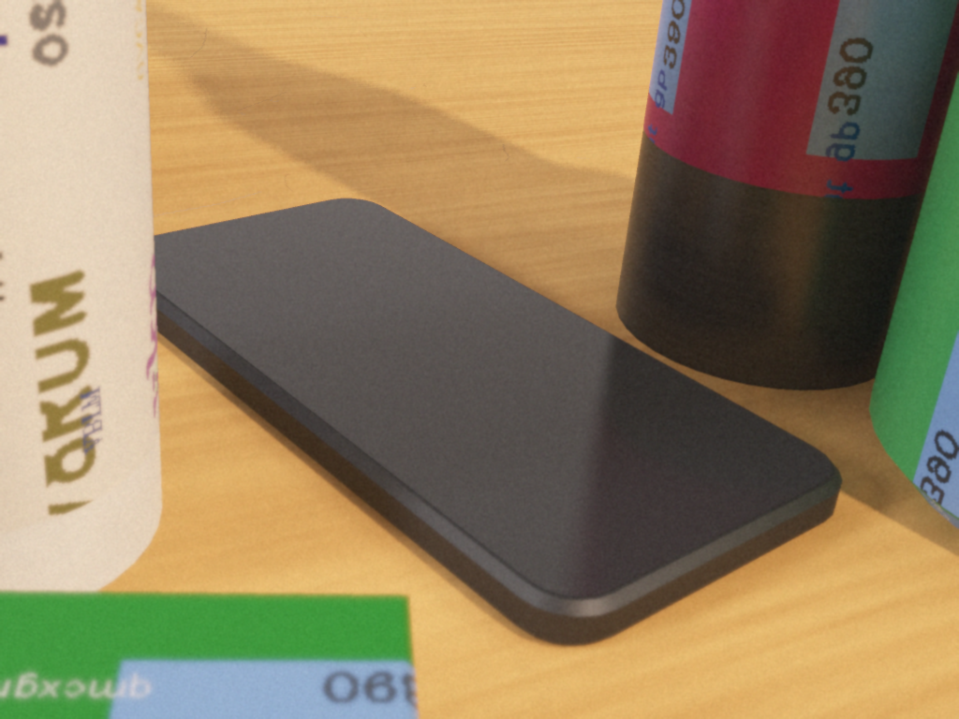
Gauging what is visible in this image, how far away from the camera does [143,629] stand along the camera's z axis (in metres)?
0.108

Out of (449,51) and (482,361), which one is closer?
(482,361)

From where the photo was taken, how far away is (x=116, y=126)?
15.2 centimetres

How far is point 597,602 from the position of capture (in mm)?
171

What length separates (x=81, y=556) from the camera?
171 mm

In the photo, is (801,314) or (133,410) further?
(801,314)

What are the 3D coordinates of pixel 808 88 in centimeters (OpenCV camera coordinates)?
(5.7, -4.7, 21.9)

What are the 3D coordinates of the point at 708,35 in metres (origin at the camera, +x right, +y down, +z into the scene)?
(0.041, -0.058, 0.226)

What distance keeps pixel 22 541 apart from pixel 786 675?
0.339 ft

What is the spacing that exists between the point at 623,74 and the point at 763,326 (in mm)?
223

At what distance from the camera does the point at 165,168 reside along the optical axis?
0.322m

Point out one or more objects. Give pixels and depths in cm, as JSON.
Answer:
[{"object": "phone", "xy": [486, 416], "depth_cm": 21.1}]

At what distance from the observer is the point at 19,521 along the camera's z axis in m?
0.161

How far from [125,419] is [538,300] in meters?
0.104

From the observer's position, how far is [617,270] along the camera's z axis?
0.291 meters

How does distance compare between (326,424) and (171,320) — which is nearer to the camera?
(326,424)

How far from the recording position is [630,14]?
0.529 metres

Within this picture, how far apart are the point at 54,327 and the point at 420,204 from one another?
170 millimetres
